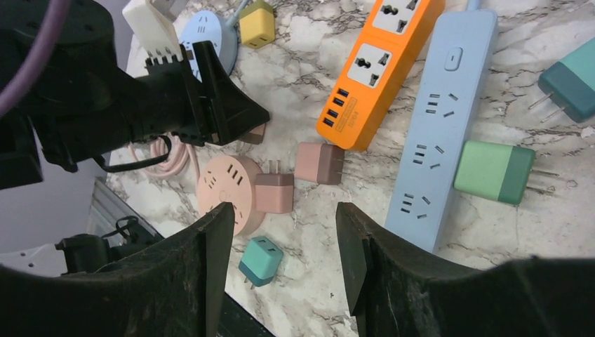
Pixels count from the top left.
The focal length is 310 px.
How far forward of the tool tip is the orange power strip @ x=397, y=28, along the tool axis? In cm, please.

About 18.0 centimetres.

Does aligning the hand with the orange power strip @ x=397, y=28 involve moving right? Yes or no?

Yes.

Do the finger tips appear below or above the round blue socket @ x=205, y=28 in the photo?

Below.

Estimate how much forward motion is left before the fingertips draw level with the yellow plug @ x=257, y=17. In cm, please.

About 29.9 centimetres.

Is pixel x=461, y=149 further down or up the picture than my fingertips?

Up.

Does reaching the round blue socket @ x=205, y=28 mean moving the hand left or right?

Left.

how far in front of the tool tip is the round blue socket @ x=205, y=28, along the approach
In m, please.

About 0.346 metres.

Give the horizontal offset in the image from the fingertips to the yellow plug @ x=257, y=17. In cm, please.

4.2 centimetres to the left.

